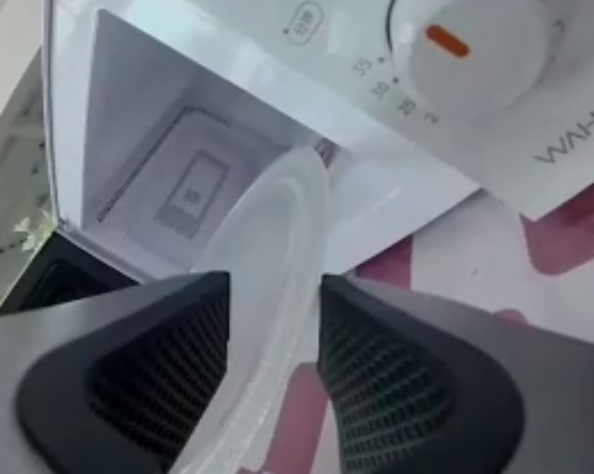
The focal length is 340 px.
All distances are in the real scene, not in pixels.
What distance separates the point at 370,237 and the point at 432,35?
0.499ft

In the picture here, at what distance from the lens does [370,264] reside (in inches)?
10.27

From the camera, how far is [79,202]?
284 millimetres

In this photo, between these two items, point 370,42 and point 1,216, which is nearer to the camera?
point 370,42

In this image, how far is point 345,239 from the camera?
0.217 meters

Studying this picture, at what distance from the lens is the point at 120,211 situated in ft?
1.199

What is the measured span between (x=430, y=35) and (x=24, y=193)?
4369 mm

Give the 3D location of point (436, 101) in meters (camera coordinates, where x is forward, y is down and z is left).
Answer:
(0.076, -0.031, -0.035)

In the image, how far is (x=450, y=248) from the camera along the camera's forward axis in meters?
0.192

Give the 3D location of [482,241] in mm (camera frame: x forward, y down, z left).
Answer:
(172, 6, -95)

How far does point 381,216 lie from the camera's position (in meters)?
0.190

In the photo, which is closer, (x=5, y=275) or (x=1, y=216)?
(x=1, y=216)

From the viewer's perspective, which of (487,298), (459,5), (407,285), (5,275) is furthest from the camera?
(5,275)

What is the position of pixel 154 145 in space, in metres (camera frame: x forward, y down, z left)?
(0.418, -0.112, 0.187)

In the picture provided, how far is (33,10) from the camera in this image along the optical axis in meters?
1.710

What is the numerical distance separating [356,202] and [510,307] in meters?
0.095

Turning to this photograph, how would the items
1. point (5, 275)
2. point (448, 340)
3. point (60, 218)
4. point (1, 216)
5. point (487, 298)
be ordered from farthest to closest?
point (5, 275) > point (1, 216) > point (60, 218) > point (487, 298) > point (448, 340)

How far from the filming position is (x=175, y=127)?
446mm

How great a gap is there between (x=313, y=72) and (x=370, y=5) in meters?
0.028

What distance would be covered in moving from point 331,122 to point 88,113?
15.5 cm

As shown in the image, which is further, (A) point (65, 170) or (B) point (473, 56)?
(A) point (65, 170)

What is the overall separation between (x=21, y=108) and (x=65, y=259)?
9.455 feet

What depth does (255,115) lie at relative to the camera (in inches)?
19.02
